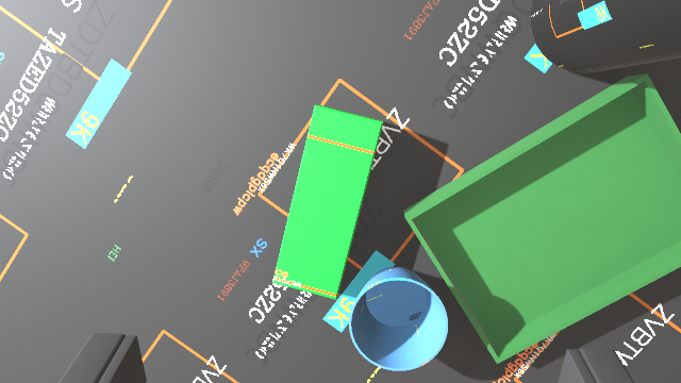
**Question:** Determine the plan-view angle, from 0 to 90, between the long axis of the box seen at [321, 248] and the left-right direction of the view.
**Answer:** approx. 76°

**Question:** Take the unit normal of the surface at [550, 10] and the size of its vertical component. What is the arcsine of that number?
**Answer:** approx. 0°

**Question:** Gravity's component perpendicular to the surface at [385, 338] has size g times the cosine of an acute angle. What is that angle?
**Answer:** approx. 79°

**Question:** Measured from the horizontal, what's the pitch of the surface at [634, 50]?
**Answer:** approx. 90°

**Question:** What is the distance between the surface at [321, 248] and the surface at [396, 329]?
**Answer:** approx. 0.07 m

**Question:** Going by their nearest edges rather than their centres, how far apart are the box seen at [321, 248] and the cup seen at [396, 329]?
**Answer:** approx. 0.01 m

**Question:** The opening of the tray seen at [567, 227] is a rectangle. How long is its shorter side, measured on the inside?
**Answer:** approx. 0.08 m

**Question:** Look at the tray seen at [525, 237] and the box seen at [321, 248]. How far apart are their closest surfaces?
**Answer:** approx. 0.02 m

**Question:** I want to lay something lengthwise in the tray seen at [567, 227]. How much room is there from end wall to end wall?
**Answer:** approx. 0.12 m

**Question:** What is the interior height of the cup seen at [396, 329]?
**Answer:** approx. 0.03 m

